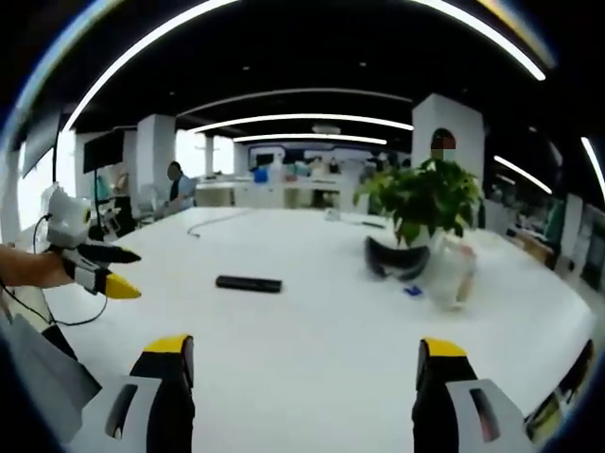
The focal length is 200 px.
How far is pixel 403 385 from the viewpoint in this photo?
0.632ft

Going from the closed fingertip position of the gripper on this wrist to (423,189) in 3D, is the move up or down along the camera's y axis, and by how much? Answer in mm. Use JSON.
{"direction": "up", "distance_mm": 190}

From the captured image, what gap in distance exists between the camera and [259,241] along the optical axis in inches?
26.59

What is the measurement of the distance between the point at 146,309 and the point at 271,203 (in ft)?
8.231

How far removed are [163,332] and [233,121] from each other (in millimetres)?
4979

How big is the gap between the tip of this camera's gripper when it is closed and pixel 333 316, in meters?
0.227

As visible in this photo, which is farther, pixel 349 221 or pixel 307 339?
pixel 349 221

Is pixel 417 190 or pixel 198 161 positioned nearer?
pixel 417 190

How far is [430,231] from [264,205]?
2.511m

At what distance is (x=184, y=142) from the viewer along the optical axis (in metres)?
3.623

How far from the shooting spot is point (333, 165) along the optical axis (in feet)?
12.077

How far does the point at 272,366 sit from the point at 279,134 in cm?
512.4

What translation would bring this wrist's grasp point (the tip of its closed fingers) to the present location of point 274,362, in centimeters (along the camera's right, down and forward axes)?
(-5.2, 11.1, 11.3)

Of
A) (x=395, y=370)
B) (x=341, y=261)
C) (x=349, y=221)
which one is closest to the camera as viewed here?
(x=395, y=370)

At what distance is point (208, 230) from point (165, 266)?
0.321 meters

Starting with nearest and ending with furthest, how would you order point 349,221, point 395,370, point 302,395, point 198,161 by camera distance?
point 302,395 < point 395,370 < point 349,221 < point 198,161

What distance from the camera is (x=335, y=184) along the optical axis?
2.639 metres

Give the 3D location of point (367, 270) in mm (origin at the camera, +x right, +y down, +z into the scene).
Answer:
(164, 71, 500)

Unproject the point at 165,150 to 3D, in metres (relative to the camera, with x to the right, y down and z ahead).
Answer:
(-2.906, -1.957, 3.142)

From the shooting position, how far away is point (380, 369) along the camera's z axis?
0.740ft

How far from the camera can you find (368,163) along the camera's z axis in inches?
124.19

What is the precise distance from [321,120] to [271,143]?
138.8cm

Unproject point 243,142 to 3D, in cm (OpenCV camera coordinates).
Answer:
(-158.9, -263.7, 461.5)

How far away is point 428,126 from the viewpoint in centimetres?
212.0

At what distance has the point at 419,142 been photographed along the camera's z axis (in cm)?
252.1

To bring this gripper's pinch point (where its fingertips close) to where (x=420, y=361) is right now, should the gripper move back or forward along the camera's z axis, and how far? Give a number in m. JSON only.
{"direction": "back", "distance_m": 0.044}
